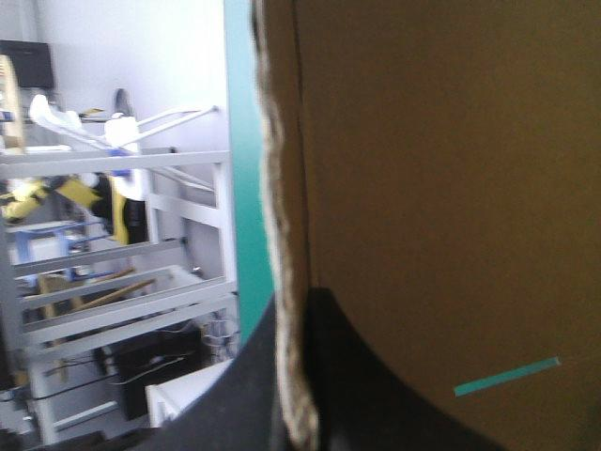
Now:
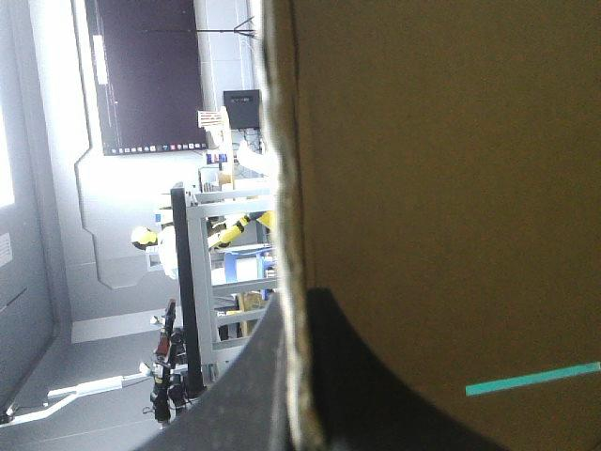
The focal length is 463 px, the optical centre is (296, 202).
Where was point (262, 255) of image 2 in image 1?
[62, 233]
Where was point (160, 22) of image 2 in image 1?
out of view
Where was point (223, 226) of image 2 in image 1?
[13, 200]
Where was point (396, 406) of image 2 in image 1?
on the gripper
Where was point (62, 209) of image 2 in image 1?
out of view
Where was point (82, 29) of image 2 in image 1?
out of view
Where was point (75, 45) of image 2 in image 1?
out of view
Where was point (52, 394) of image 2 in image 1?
out of view
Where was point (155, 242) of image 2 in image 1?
out of view
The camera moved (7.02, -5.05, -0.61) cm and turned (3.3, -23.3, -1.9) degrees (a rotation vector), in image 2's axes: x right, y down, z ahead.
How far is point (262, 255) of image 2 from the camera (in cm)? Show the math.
Match in image 1: (62, 233)
Lens distortion: small
With the camera's turn undone = (62, 233) rotated by (-3.3, 23.3, 1.9) degrees = (266, 251)
Shift in x = 266 - 262 = 4 px, too small to triangulate
Depth ≈ 517.3 cm
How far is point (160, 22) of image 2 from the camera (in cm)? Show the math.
Match in image 1: out of view, so can't triangulate
Depth ≈ 568.5 cm
